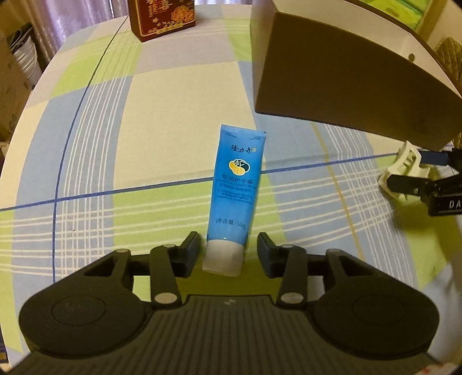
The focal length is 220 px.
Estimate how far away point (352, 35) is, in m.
0.12
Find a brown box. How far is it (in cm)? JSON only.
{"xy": [153, 18], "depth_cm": 25.3}
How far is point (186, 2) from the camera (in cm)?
25.6
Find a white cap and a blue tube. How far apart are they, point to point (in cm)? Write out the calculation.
White cap: pixel (223, 258), depth ≈ 15.3 cm
Blue tube: pixel (239, 155), depth ≈ 16.8 cm
Offset in the image plane ≈ 7.8 cm
Depth offset = 16.8 − 15.3 = 1.5 cm
Distance = √(offset in the image plane² + depth offset²) = √(7.8² + 1.5²) = 7.9 cm
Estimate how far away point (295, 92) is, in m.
0.19
